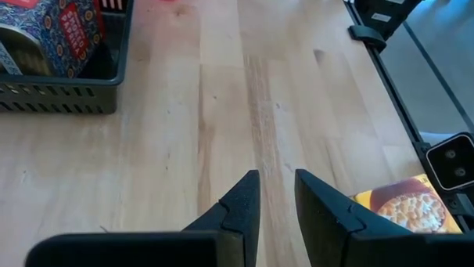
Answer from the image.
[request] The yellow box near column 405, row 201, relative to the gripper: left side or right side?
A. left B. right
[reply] B
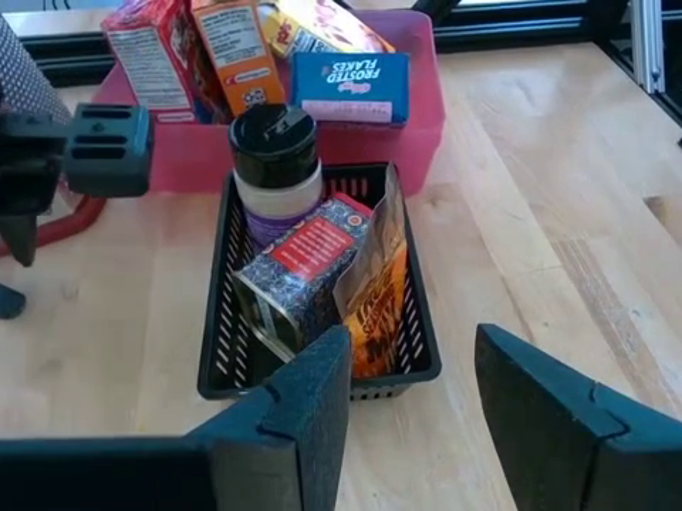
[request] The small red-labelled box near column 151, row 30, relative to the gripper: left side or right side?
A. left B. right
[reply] A
